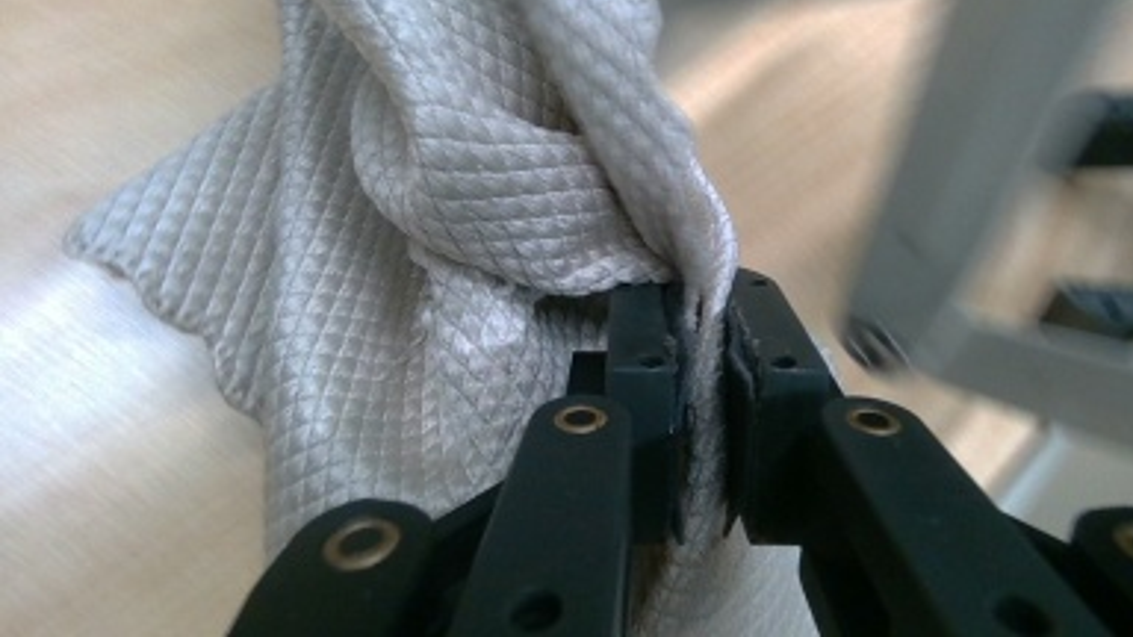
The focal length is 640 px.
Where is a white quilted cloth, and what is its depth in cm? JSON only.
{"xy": [379, 234], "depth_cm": 9.7}
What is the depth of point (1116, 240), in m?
0.185
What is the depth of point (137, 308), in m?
0.093
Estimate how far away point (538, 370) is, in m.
0.099
